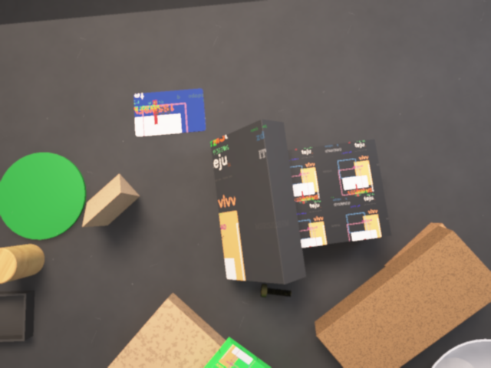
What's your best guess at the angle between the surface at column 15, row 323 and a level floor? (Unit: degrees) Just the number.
0
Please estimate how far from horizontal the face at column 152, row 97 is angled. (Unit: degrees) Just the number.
0
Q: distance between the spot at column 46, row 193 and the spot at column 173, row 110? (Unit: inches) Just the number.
7.1
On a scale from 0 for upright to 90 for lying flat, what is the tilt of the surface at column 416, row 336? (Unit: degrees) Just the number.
78
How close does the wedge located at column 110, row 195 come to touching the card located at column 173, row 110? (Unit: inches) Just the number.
2.0
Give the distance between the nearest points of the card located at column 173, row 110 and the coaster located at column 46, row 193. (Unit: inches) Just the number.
3.2
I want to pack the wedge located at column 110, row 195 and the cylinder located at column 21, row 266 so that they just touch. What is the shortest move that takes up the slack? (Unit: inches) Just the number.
3.0
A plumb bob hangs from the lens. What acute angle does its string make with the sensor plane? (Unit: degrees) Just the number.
84
